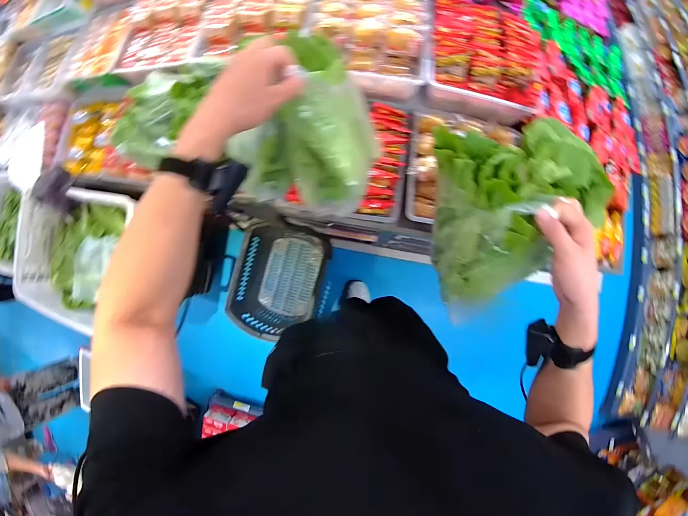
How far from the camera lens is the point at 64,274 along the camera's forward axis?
2.905 ft

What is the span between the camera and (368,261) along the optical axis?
5.480 feet

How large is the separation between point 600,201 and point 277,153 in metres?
0.55

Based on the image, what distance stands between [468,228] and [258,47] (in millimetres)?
363

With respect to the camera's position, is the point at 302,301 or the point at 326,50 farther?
the point at 302,301

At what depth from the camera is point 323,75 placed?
0.39 metres

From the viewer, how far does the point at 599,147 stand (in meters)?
0.75

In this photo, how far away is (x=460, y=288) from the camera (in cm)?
46.5

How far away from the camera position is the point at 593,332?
319 millimetres

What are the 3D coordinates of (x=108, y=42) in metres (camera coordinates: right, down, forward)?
(-0.748, -0.677, 0.671)

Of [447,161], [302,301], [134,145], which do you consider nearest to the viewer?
[447,161]

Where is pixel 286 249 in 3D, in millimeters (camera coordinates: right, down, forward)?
(-290, -40, 1642)

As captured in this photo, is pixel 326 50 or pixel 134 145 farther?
pixel 134 145

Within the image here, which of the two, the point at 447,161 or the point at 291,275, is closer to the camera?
the point at 447,161

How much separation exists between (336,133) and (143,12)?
2.706 feet

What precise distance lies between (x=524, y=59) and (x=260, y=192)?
2.370 ft

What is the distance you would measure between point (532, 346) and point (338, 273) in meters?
1.30

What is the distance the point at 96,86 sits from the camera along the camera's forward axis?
2.566ft

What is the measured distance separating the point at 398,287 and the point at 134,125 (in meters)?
1.35

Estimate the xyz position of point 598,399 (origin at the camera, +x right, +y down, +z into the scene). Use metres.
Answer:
(1.882, 1.080, 1.705)

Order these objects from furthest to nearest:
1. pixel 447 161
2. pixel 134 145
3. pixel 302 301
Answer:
pixel 302 301 > pixel 134 145 > pixel 447 161

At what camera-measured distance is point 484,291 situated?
448mm

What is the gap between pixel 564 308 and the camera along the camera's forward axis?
34.4 cm
